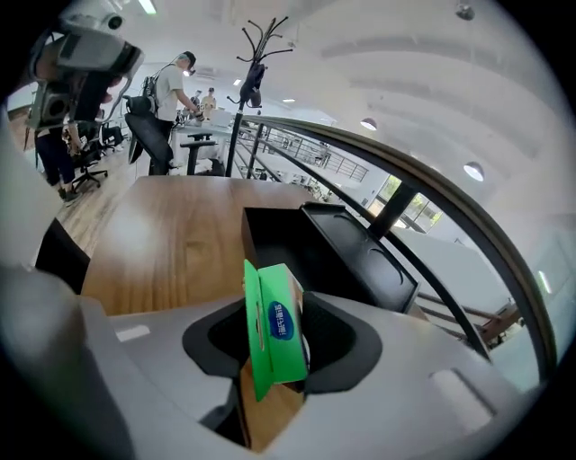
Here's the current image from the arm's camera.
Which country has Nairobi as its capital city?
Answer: Nairobi is the capital city of Kenya.
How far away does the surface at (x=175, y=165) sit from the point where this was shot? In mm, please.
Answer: 929
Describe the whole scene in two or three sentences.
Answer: A gripper is holding a small green carton above a wooden table, with an open black box lying near a railing. Behind the table is a bright indoor space with people, office chairs and a coat stand. The ceiling is white and has several lamps.
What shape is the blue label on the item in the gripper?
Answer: The blue label is oval.
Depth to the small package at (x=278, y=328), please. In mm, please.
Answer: 86
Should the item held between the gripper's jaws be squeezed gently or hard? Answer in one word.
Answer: Gently
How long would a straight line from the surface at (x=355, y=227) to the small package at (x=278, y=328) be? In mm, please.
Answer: 257
